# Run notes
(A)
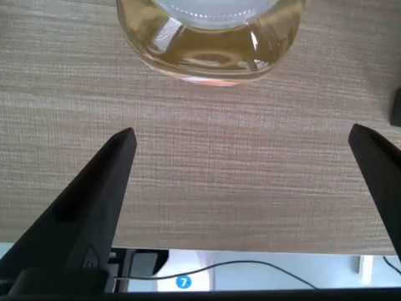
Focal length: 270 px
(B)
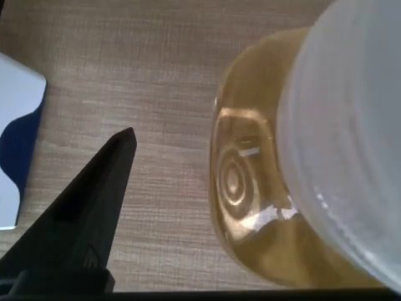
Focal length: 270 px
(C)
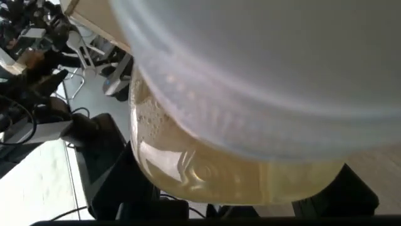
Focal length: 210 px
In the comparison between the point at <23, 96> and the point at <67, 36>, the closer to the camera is the point at <23, 96>.
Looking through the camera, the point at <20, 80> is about 368 millimetres away.
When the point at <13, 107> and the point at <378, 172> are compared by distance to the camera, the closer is the point at <378, 172>.
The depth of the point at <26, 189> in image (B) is 196 millimetres.
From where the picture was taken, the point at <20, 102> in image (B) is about 192 millimetres away.
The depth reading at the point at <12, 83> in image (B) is 184 millimetres.
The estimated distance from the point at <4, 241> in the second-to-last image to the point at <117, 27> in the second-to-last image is 162 millimetres.
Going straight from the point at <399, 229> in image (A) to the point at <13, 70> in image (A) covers 266 millimetres.
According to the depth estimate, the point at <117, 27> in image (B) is 199 millimetres from the camera.
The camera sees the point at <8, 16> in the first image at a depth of 219 millimetres.
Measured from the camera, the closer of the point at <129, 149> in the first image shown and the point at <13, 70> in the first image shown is the point at <129, 149> in the first image shown.
